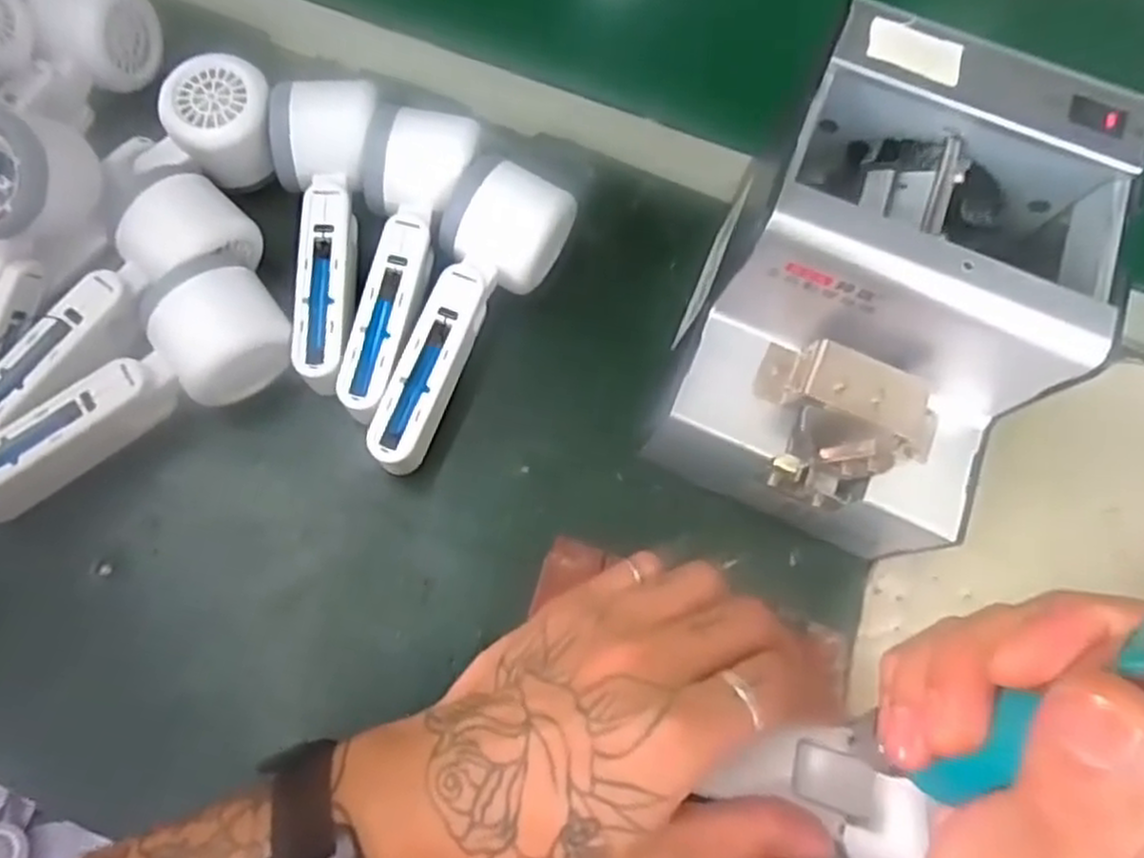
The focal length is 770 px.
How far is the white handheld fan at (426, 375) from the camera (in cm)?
37.7
